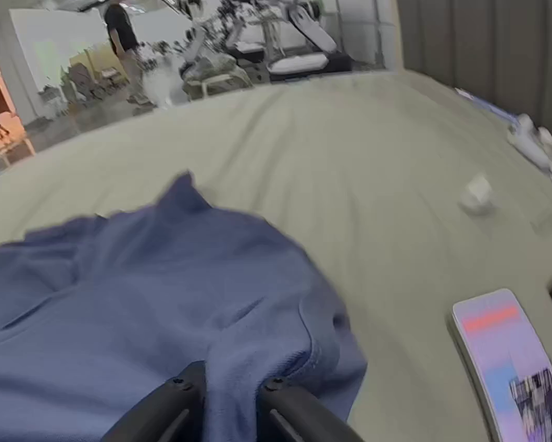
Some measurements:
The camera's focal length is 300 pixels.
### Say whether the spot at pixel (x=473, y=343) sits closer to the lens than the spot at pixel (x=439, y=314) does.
yes

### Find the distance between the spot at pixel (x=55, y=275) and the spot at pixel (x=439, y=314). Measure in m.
approx. 0.376 m

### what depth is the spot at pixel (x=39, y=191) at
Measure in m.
approx. 0.542 m

